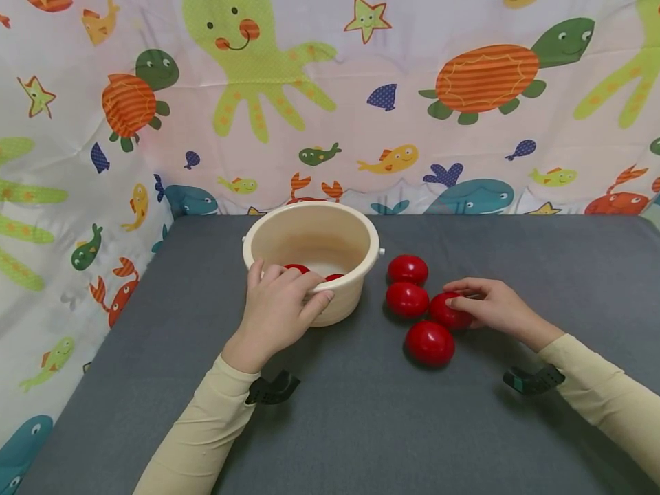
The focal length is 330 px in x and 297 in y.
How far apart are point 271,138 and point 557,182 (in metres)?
0.56

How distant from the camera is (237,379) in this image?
0.35 meters

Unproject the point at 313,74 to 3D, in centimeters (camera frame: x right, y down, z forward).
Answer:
(-2.7, -30.7, 53.1)

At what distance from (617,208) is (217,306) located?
82.4 centimetres

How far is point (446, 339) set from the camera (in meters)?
0.48

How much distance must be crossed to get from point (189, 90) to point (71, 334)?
0.47 m

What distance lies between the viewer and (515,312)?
434 mm

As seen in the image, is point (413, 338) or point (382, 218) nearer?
point (413, 338)

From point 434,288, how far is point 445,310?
0.07 m

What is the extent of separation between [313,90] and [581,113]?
1.450ft

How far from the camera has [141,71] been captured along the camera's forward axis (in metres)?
0.55

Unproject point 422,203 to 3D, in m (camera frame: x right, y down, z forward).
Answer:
(0.198, -0.104, 0.723)

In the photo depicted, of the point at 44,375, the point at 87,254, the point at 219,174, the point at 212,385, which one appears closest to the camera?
the point at 212,385

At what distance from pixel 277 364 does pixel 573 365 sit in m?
0.37

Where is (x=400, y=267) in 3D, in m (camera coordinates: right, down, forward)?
(0.123, 0.040, 0.587)

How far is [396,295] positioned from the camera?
0.54 meters

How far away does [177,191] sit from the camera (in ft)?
2.48

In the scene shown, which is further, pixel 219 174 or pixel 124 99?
pixel 219 174

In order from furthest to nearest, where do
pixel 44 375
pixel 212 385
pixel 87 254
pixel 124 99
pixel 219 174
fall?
pixel 219 174, pixel 124 99, pixel 87 254, pixel 44 375, pixel 212 385

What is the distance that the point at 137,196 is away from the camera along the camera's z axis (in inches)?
23.95

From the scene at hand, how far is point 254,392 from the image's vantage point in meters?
0.37

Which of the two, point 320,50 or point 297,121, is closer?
point 320,50

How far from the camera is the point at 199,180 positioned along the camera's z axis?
0.72 meters
